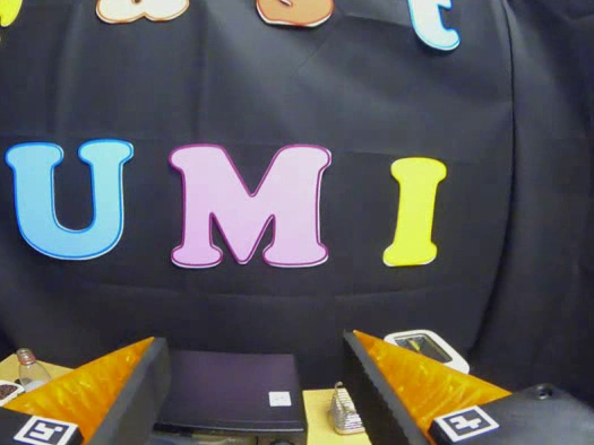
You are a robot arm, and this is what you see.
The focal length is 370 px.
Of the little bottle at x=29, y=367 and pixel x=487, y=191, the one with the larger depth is pixel x=487, y=191.
